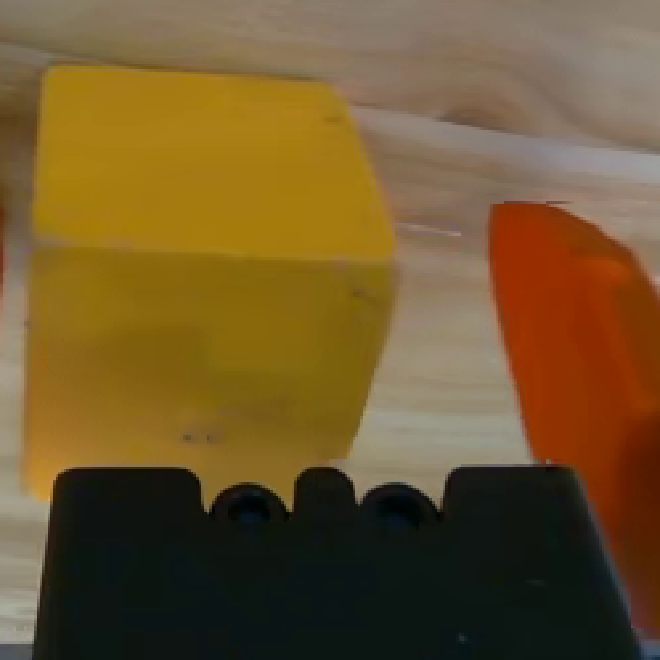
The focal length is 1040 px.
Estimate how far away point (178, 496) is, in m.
0.082
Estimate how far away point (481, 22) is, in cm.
13.2
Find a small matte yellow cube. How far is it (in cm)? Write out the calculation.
Pixel: (210, 221)
Opposite edges: (29, 279), (394, 290)
Apparent size = √((394 − 29)² + (290 − 279)²) = 365 px
Real size ≈ 3.8 cm
Distance from the camera = focal length × real size / apparent size = 1040 × 3.8 / 365 = 10.8 cm
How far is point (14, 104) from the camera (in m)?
0.134
